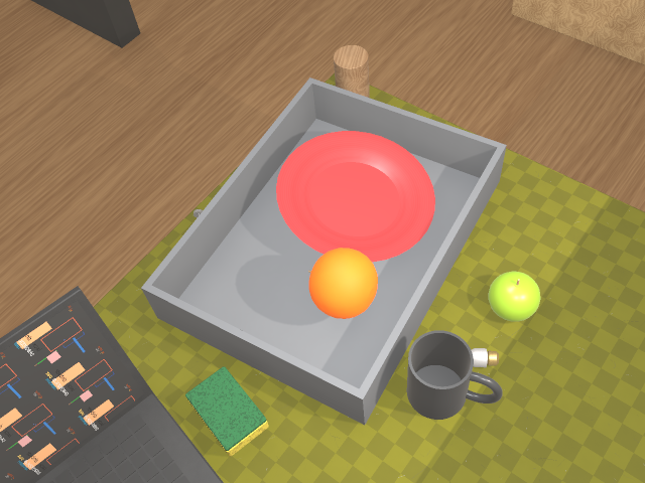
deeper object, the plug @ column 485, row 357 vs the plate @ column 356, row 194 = the plate
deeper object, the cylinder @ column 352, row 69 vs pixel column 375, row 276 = the cylinder @ column 352, row 69
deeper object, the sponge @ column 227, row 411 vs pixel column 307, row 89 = pixel column 307, row 89
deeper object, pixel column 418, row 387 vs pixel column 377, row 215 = pixel column 377, row 215
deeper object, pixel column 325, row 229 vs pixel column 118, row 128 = pixel column 118, row 128
